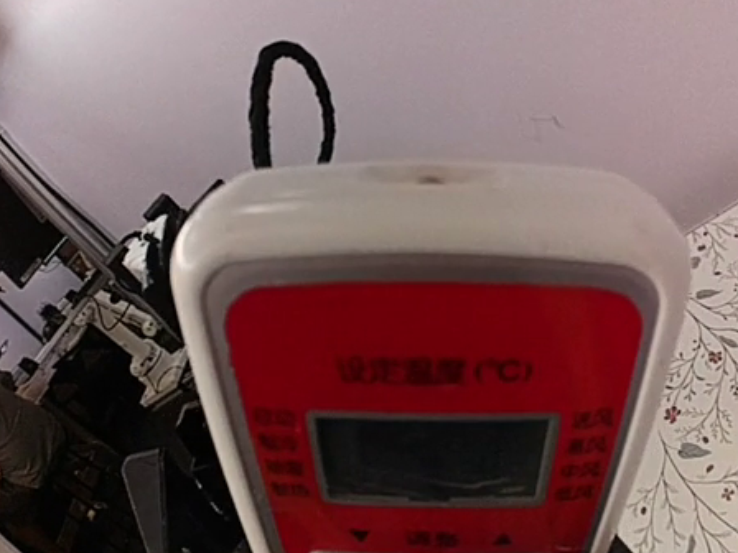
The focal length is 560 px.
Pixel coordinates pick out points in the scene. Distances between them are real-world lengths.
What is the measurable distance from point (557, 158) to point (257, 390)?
2.133ft

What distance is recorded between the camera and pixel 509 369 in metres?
0.058

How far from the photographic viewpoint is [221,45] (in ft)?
1.941

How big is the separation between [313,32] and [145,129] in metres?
0.246

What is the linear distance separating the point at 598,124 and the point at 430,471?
25.41 inches

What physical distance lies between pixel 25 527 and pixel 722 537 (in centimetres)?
336.9

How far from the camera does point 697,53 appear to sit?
0.550 meters

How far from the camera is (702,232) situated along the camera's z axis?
2.005 ft

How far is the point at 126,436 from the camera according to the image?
3463 mm

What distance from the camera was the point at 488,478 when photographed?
0.212 ft

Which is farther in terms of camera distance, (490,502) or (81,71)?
(81,71)

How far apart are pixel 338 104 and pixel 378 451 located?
0.605m

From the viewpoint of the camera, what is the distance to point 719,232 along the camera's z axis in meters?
0.591

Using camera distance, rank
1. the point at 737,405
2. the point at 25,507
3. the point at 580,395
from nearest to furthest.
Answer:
the point at 580,395
the point at 737,405
the point at 25,507

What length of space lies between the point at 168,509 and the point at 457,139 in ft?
1.800

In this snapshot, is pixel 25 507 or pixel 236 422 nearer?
pixel 236 422

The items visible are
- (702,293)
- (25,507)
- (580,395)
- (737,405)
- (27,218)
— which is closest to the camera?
(580,395)

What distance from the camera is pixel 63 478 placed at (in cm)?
287.0

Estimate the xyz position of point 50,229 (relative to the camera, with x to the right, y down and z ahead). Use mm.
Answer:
(-537, -76, 844)

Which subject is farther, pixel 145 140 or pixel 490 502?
pixel 145 140

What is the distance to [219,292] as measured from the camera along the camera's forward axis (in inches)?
2.25

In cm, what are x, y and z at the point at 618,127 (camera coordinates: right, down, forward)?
(29.8, -18.1, 61.5)

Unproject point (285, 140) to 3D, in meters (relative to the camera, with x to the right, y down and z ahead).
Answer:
(-0.101, -0.162, 0.658)
